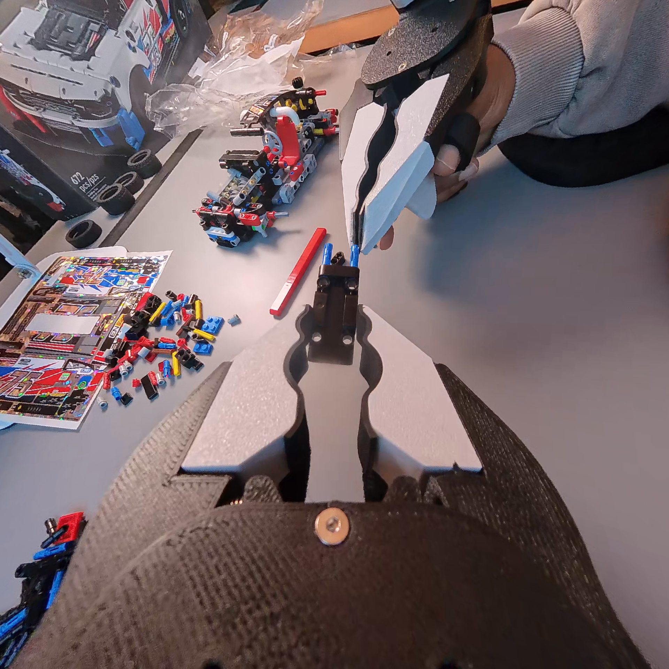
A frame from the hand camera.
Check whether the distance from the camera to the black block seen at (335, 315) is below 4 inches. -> no
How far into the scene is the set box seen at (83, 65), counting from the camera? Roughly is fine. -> approximately 15 inches
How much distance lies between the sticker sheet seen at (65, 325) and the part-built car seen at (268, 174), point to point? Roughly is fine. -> approximately 11 inches
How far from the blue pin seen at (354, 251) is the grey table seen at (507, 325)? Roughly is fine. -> approximately 5 inches
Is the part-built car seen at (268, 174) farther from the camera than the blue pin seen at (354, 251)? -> yes
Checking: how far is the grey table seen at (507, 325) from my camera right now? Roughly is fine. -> approximately 8 inches
